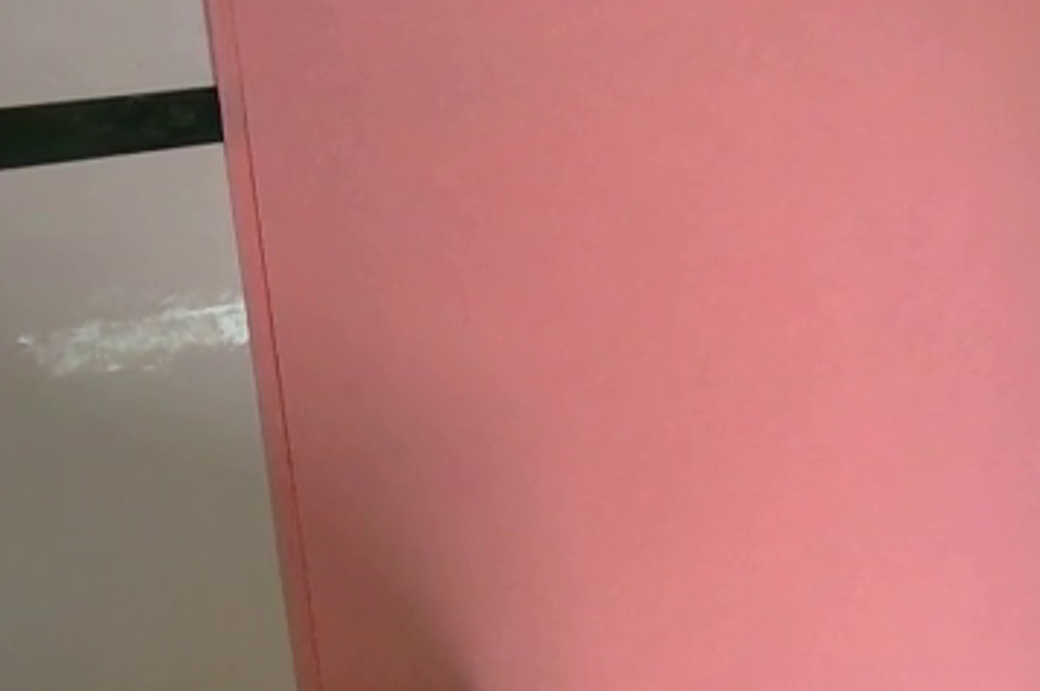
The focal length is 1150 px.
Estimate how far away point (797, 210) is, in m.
0.111
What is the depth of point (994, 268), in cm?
12.6
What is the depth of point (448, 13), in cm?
9.1
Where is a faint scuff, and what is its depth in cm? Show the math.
Position in the image: (135, 341)
Edge pixels: (33, 362), (244, 321)
Size in the image = sqrt((244 - 33)**2 + (362 - 321)**2) = 215 px
Real size ~ 1.5 cm
Distance = focal length * real size / size in the image = 1150 * 1.5 / 215 = 8.0 cm
